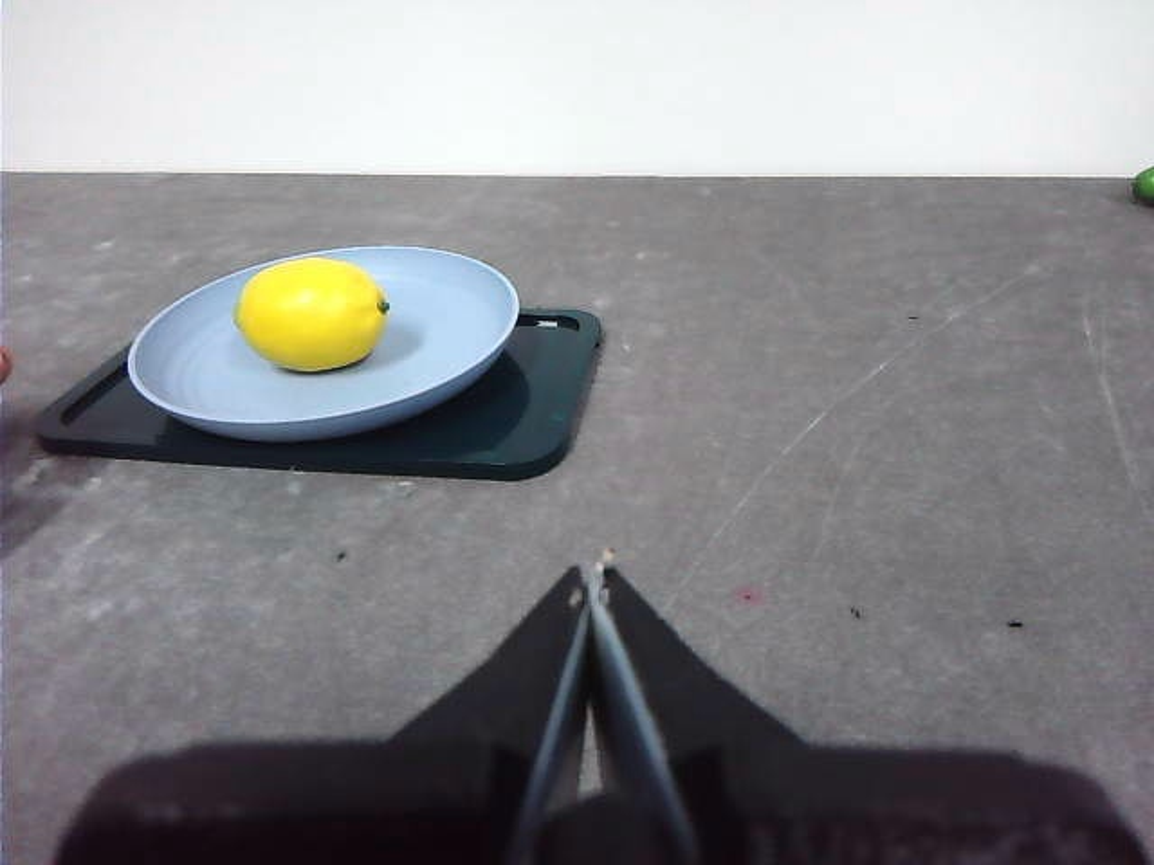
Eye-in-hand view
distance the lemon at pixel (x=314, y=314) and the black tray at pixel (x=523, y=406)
Estimated: 4.4 in.
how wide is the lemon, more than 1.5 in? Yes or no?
yes
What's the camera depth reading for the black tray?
About 15.9 in from the camera.
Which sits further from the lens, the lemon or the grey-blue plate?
The grey-blue plate is further.
